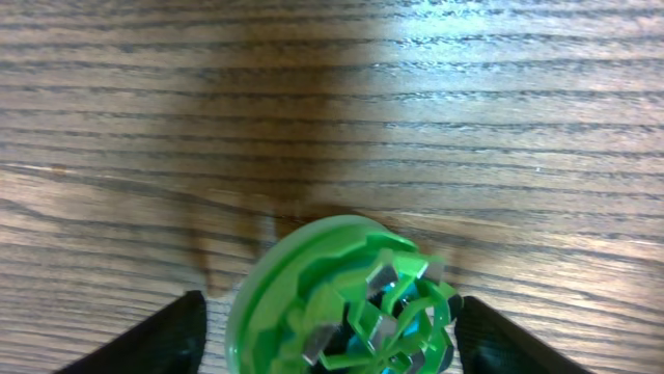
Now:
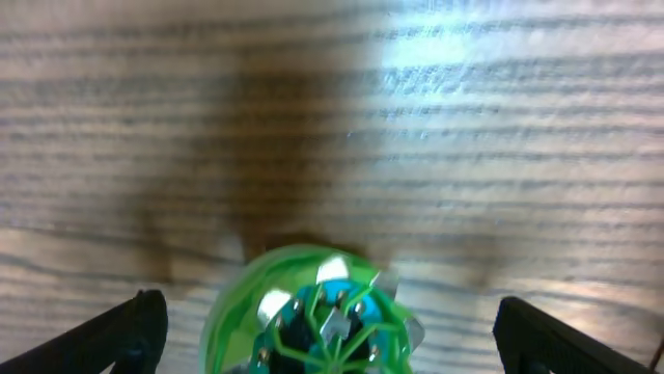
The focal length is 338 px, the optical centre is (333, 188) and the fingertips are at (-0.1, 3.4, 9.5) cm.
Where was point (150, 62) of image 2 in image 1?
out of view
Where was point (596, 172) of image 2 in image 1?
[656, 114]
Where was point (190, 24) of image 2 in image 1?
out of view
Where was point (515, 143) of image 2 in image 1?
[566, 78]
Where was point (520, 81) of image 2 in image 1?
[578, 4]
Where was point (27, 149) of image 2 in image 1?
[18, 78]
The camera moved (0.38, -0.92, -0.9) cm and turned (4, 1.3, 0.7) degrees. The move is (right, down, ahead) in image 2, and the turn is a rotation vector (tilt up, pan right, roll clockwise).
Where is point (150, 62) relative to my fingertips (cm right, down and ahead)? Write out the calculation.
Same point in image 1: out of view, so can't triangulate
Depth by eye: about 8.5 cm
Right of the camera = (x - centre x) * depth / focal length = (150 - 333) * 8.5 / 338 = -4.6 cm
Down from the camera = (y - centre y) * depth / focal length = (62 - 188) * 8.5 / 338 = -3.2 cm
From the fingertips = (right, down, depth) - fingertips = (-4.6, -3.2, 8.5) - (-0.1, 3.4, 9.5) = (-4.5, -6.6, -1.0) cm
Between the fingers? no
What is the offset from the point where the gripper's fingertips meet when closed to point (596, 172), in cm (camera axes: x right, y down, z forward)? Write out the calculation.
Same point in image 1: (656, 114)
Lens distortion: small
With the camera's turn undone = (656, 114) rotated by (-4, -1.3, -0.7) degrees = (637, 136)
Shift in x = 637 - 596 = 41 px
Pixels from centre = 637 - 333 = 304 px
Depth = (focal length * move right - pixels from centre * move ahead) / shift = (338 * 0.38 - 304 * (-0.9)) / 41 = (128.44 - (-273.6)) / 41 = 402.04 / 41 = 9.8 cm
Right of the camera = (x - centre x) * depth / focal length = (596 - 333) * 9.8 / 338 = 7.6 cm
Down from the camera = (y - centre y) * depth / focal length = (172 - 188) * 9.8 / 338 = -0.5 cm
From the fingertips = (right, down, depth) - fingertips = (7.6, -0.5, 9.8) - (-0.1, 3.4, 9.5) = (7.7, -3.9, 0.3) cm
Between the fingers? no
